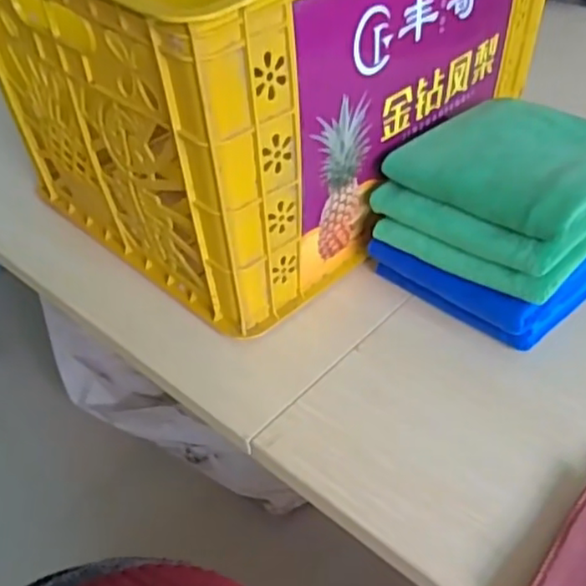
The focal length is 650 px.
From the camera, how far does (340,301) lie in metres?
0.633

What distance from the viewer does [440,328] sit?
605mm

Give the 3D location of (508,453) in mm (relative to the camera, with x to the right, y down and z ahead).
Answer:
(170, 130, 495)

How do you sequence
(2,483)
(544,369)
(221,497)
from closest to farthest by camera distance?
(544,369) < (221,497) < (2,483)

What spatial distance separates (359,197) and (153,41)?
240 millimetres

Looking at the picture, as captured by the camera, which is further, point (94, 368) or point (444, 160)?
point (94, 368)

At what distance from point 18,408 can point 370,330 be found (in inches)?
63.08

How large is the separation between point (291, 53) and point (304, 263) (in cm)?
19.3

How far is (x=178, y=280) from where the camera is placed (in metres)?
0.654

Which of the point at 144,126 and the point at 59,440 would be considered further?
the point at 59,440

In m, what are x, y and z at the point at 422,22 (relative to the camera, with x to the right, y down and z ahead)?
(0.106, -0.215, 0.569)

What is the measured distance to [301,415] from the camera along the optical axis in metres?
0.526

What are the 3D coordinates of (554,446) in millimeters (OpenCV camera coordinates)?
(206, 124, 494)

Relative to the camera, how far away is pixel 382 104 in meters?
0.574

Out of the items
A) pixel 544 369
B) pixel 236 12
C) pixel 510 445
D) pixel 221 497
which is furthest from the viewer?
pixel 221 497

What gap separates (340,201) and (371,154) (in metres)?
0.049

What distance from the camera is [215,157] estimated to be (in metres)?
0.478

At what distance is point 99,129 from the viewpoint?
0.589 meters

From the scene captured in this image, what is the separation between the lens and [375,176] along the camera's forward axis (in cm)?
61.1

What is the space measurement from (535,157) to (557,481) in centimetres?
25.8

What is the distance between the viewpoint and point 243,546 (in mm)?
1203

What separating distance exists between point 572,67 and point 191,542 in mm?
1087

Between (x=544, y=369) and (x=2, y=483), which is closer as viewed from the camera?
(x=544, y=369)
